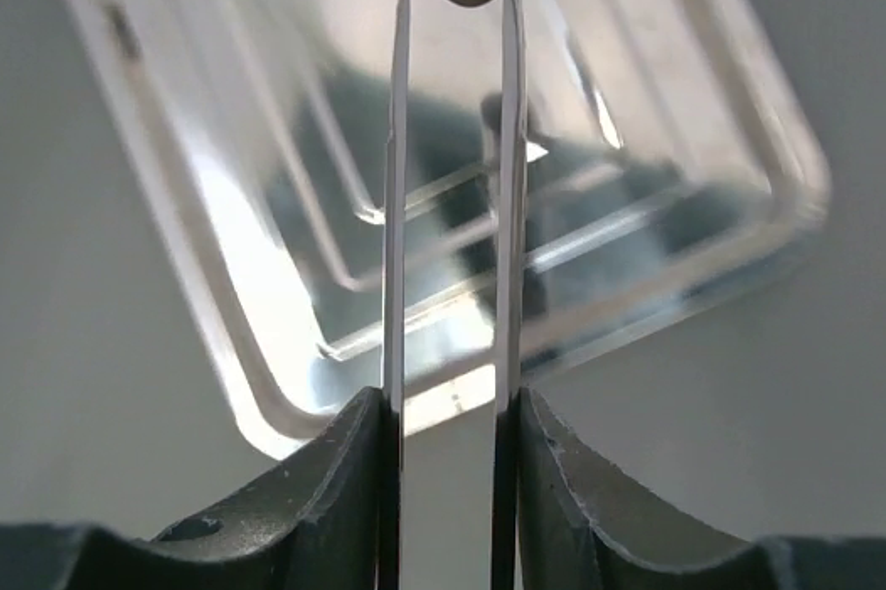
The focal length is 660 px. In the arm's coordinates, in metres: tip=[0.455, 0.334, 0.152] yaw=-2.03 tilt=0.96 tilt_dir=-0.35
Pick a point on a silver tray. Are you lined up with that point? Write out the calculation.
Silver tray: at (234, 19)
Where the gripper would land, going straight down: (502, 382)
Gap right in the picture ≈ -0.120 m
Gap up in the picture ≈ 0.162 m
Picture right, in the arm's axes = (cos(yaw), sin(yaw)) = (cos(-2.03), sin(-2.03)) = (-0.443, -0.896)
Picture up, in the arm's axes = (-sin(yaw), cos(yaw)) = (0.896, -0.443)
Move = gap right · picture right + gap up · picture up = -0.120 · (-0.443, -0.896) + 0.162 · (0.896, -0.443) = (0.198, 0.036) m
New position = tip + move = (0.455, 0.334) + (0.198, 0.036) = (0.653, 0.370) m
Length of the move = √(0.198² + 0.036²) = 0.201 m
Lined up (within 0.02 m)? 0.201 ≥ 0.02, so no
